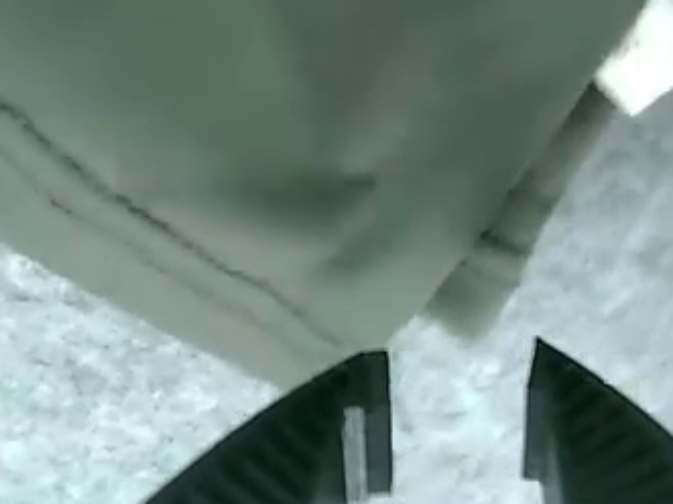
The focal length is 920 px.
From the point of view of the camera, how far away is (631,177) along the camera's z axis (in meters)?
0.15

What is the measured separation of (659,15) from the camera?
134 millimetres

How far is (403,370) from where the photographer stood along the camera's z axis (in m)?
0.18

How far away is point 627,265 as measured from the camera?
16.6cm

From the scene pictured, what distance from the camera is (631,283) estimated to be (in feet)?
0.56

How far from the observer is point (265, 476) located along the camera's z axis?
109 mm

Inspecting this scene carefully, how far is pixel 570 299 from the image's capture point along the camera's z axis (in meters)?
0.17
